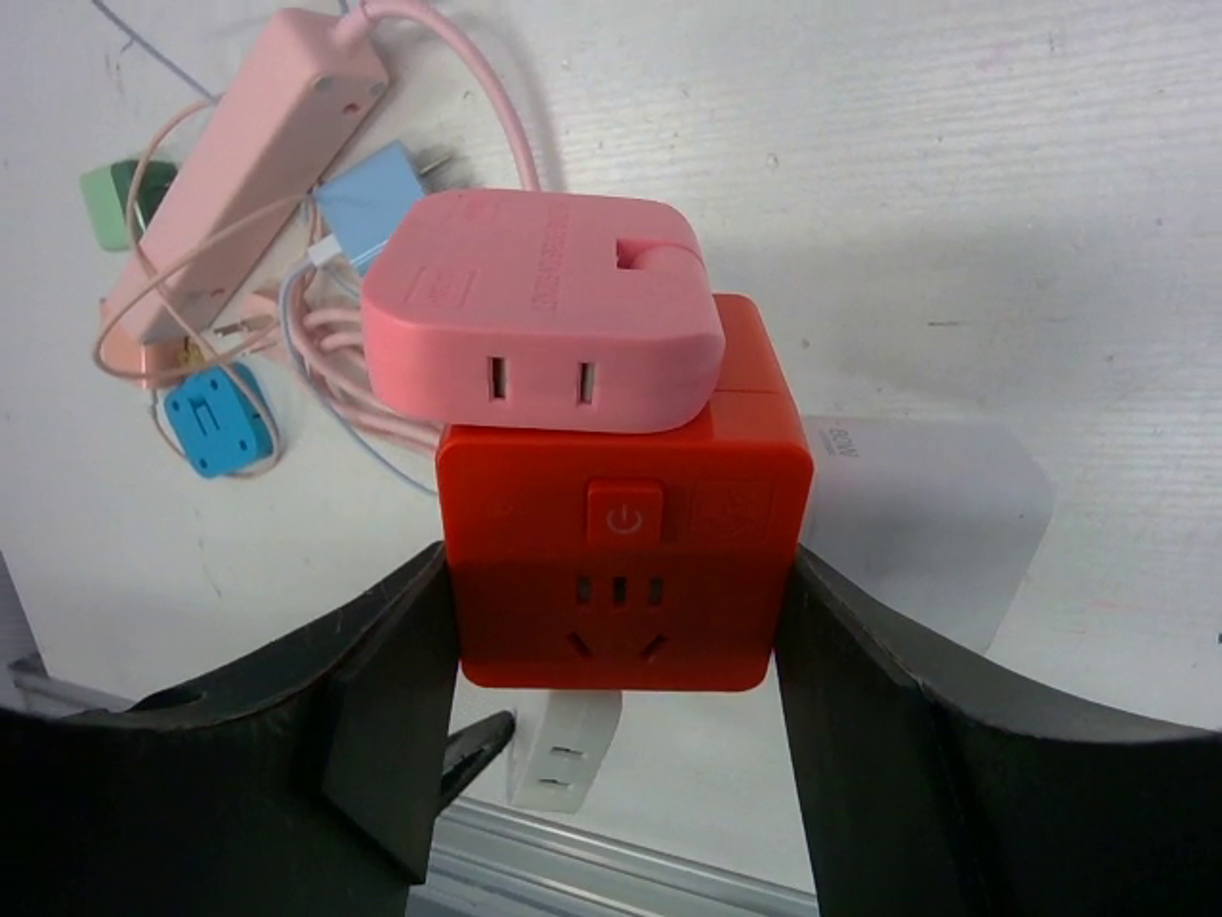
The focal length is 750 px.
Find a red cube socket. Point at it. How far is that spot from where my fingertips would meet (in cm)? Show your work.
Where the fingertips would meet: pixel (619, 561), depth ≈ 14.9 cm
Red cube socket: pixel (615, 526), depth ≈ 12.0 cm
Forward = object depth - fingertip depth = 12.0 - 14.9 = -2.9 cm
Right of the fingertips ≈ 0.0 cm
Down from the fingertips ≈ -0.9 cm
Total distance = sqrt(forward^2 + right^2 + down^2) = sqrt((-2.9)^2 + 0.0^2 + (-0.9)^2) = 3.0 cm
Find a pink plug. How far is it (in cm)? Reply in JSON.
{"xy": [547, 314], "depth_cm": 10.7}
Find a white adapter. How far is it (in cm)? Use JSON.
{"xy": [934, 518], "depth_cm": 14.6}
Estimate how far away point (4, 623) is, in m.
0.635
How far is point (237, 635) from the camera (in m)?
0.497
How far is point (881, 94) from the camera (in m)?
0.244
